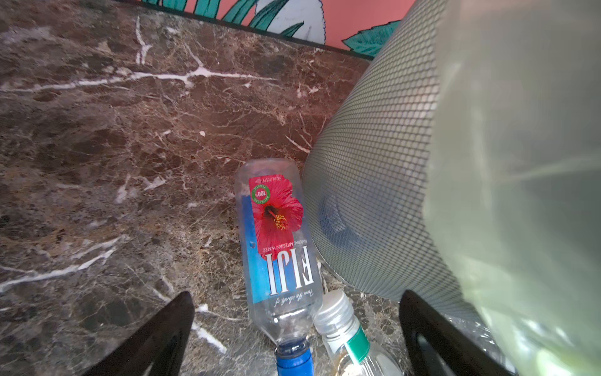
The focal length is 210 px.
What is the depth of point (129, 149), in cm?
21.9
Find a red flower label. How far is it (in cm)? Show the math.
Pixel: (276, 208)
Endpoints: (273, 175), (283, 249)
Span in pixels = √((283 - 273)² + (249 - 175)²) = 75 px
Actual span ≈ 6.1 cm
Distance = focal length × actual span / span in pixels = 210 × 6.1 / 75 = 17.1 cm
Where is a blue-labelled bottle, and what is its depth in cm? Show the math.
Pixel: (282, 278)
Endpoints: (244, 271), (316, 263)
Span in pixels = √((316 - 244)² + (271 - 263)²) = 72 px
Actual span ≈ 6.2 cm
Distance = focal length × actual span / span in pixels = 210 × 6.2 / 72 = 18.1 cm
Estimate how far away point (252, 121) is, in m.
0.280
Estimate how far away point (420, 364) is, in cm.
8.1
